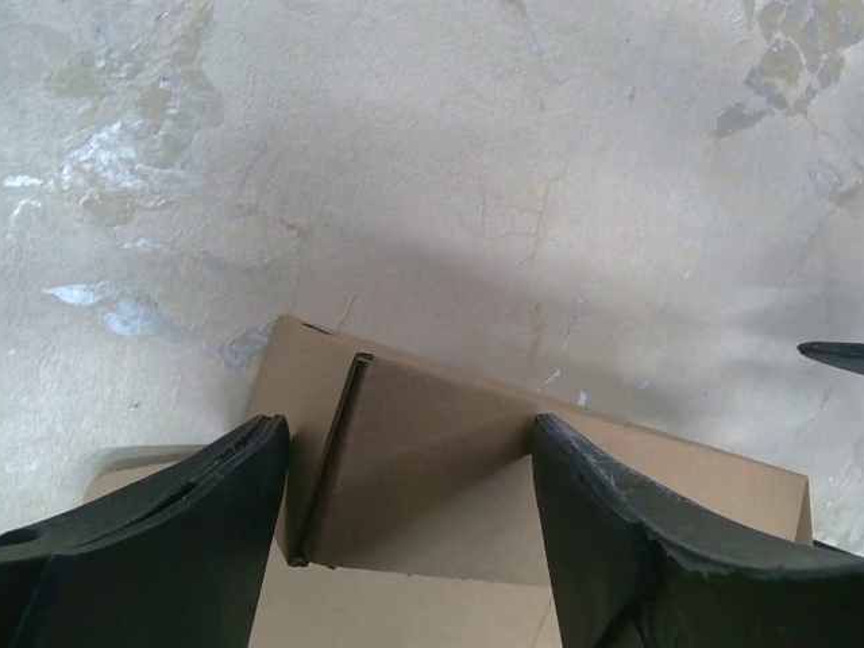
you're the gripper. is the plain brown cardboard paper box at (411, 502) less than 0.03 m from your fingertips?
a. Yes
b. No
a.
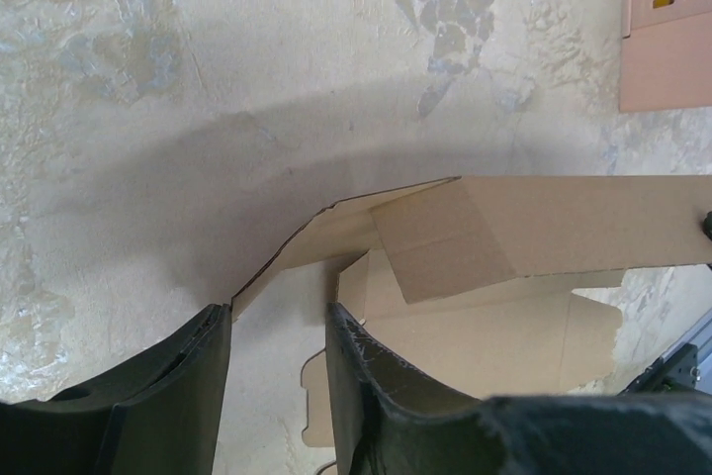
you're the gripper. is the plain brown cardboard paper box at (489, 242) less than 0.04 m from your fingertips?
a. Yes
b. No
b.
